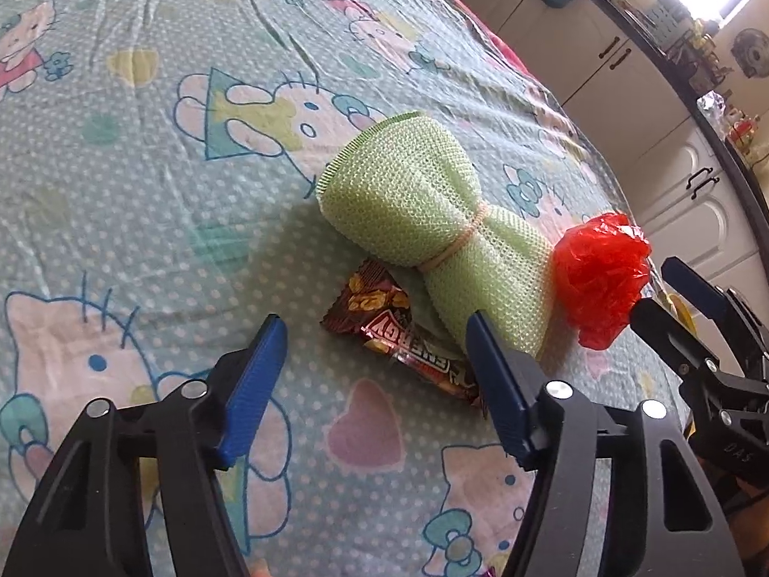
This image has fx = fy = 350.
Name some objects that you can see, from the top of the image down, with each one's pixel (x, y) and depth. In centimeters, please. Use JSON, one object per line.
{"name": "white cabinet", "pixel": [627, 107], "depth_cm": 107.5}
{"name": "green mesh cloth", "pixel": [404, 189], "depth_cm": 13.0}
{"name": "red plastic bag", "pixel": [601, 266], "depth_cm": 13.9}
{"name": "brown candy bar", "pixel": [372, 306], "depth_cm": 12.9}

